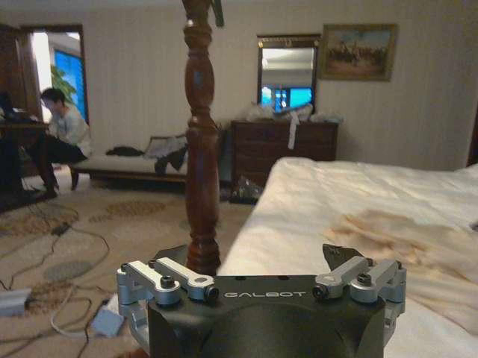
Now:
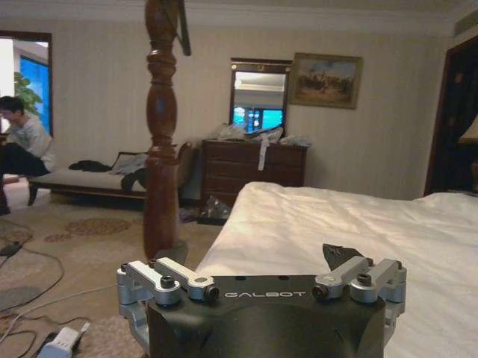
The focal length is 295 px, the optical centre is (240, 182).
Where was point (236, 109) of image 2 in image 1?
[263, 89]
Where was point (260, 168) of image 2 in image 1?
[290, 147]
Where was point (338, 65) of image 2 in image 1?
[371, 34]
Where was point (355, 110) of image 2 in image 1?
[390, 82]
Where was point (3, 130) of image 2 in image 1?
[45, 120]
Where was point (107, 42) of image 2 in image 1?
[134, 29]
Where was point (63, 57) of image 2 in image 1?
[94, 46]
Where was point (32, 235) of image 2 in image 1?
[78, 216]
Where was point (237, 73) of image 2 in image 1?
[264, 51]
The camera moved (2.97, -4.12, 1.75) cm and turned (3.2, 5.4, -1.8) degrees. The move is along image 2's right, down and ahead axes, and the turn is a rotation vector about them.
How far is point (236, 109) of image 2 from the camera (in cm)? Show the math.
Match in image 1: (263, 89)
Lens distortion: small
With the camera's turn undone = (263, 89) rotated by (-3.2, -5.4, 1.8) degrees = (238, 107)
Disparity in x = 238 − 236 = 2 px, too small to triangulate
Depth ≈ 372.5 cm
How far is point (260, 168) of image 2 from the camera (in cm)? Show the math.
Match in image 1: (290, 147)
Lens distortion: small
With the camera's turn undone = (290, 147) rotated by (-3.2, -5.4, 1.8) degrees = (262, 165)
Disparity in y = 165 − 168 = -3 px, too small to triangulate
Depth ≈ 330.5 cm
